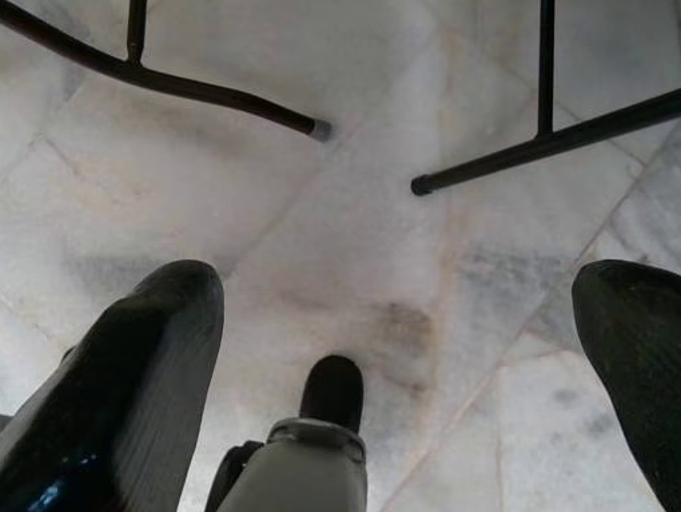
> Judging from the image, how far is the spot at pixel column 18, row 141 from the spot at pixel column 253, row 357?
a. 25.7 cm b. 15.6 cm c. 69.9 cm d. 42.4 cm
d
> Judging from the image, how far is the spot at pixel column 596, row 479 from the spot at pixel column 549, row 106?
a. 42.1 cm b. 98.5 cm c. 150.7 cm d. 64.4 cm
a
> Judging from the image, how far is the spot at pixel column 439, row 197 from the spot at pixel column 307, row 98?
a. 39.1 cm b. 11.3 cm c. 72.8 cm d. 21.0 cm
d
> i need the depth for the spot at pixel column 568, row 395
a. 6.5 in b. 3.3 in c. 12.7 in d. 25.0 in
d
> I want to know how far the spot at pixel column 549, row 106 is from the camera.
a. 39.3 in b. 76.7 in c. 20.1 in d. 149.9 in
c
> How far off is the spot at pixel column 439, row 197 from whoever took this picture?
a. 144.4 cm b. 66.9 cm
b
